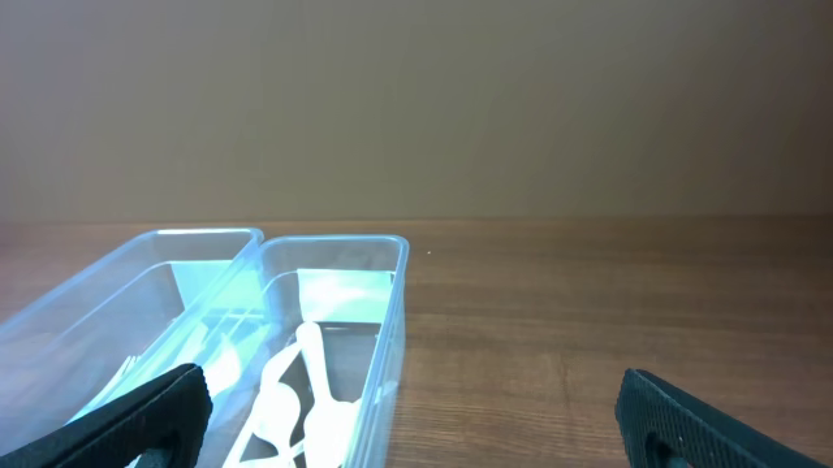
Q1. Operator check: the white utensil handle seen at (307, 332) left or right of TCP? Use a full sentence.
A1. The white utensil handle seen at (307, 332) lies to the gripper's left.

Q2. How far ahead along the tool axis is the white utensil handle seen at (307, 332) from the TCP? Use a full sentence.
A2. The approach-axis offset between the TCP and the white utensil handle seen at (307, 332) is 24.3 centimeters.

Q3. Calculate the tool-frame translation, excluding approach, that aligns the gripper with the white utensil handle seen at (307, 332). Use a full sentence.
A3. The gripper should go 9.8 centimeters to the left and 17.4 centimeters down.

